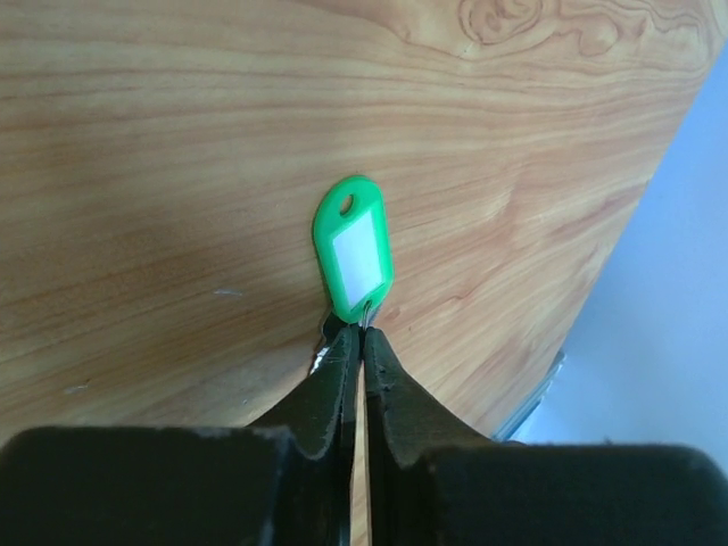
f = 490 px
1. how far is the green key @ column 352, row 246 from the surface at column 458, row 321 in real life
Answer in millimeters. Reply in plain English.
The surface at column 458, row 321 and the green key @ column 352, row 246 sit about 124 millimetres from each other.
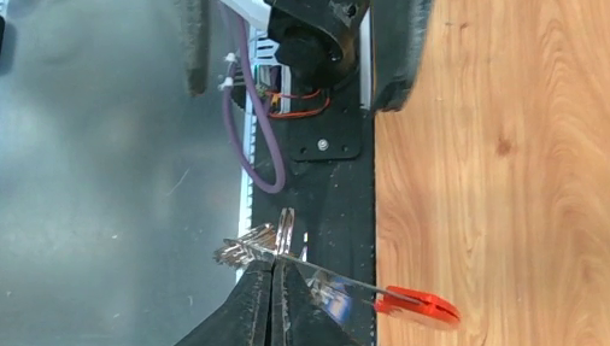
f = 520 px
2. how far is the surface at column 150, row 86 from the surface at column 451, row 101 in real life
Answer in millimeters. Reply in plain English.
The surface at column 451, row 101 and the surface at column 150, row 86 sit about 323 millimetres from each other.
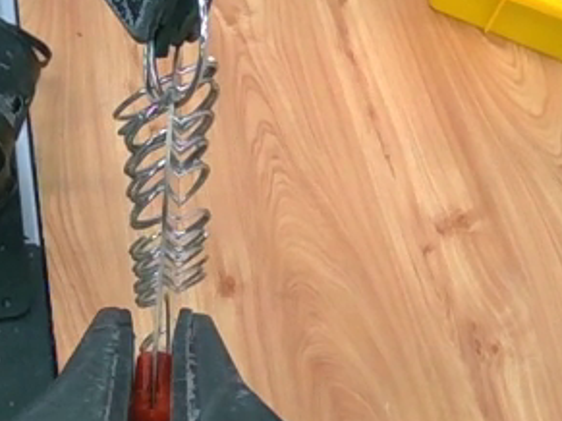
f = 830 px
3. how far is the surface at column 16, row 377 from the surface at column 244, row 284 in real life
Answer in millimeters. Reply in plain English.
The surface at column 244, row 284 and the surface at column 16, row 377 sit about 159 millimetres from each other.
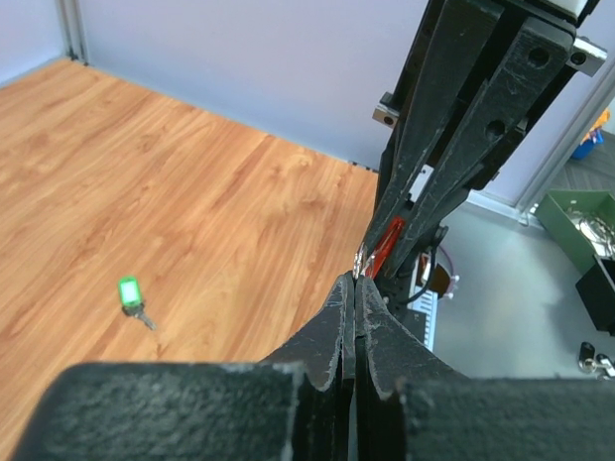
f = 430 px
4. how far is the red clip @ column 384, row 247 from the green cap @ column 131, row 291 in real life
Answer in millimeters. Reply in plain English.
The green cap @ column 131, row 291 and the red clip @ column 384, row 247 sit about 465 millimetres from each other.
